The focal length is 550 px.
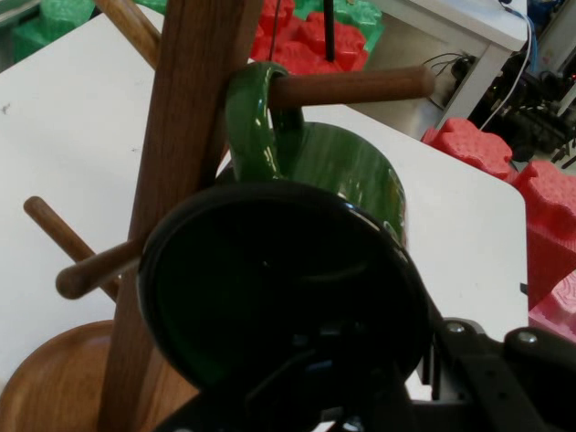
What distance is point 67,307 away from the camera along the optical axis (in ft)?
1.354

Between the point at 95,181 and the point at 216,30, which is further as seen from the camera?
the point at 95,181

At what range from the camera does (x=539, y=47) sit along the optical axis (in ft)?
6.729

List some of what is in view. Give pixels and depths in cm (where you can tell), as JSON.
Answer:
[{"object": "green mug", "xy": [343, 172]}, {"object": "mug tree", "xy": [173, 181], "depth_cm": 19.3}]

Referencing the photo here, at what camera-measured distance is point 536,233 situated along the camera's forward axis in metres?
0.856

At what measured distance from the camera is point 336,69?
0.955m

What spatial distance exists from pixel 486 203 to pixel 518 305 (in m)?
0.158

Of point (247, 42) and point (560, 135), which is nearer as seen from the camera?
point (247, 42)

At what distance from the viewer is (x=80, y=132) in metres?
0.546

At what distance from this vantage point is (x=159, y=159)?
189 millimetres

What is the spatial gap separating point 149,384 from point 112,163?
0.933 ft

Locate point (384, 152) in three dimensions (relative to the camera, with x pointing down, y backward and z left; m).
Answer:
(-0.081, -0.699, -0.122)

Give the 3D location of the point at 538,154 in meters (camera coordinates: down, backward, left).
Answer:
(-0.228, -2.075, -0.931)

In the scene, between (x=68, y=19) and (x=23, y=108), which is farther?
(x=68, y=19)

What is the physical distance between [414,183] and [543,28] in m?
1.763

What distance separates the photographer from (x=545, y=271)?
35.02 inches

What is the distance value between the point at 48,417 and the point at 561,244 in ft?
2.506

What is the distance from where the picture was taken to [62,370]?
0.361 metres
